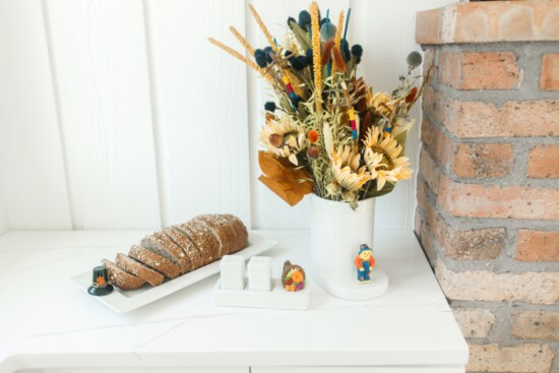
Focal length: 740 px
<question>Set the gripper width for the tall cylindrical vase at <343, 248>: how wide is it?
[A] 0.25 m
[B] 0.11 m</question>
<answer>B</answer>
<question>What is the longest measurement of the white salt shaker at <233, 272>?
[A] 0.10 m
[B] 0.06 m
[C] 0.16 m</question>
<answer>B</answer>
<question>teleop here, will the colorful mini figurine at <364, 263> fit between the pads at 0.017 m open?
[A] Yes
[B] No</question>
<answer>B</answer>
<question>Width of the white salt shaker at <233, 272> please.
[A] 0.09 m
[B] 0.04 m
[C] 0.06 m
[D] 0.14 m</question>
<answer>B</answer>
<question>How long is the colorful mini figurine at <364, 263> please?
[A] 0.07 m
[B] 0.05 m</question>
<answer>A</answer>
<question>how long is the tall cylindrical vase at <343, 248> actually, not in the image
[A] 0.19 m
[B] 0.10 m</question>
<answer>A</answer>
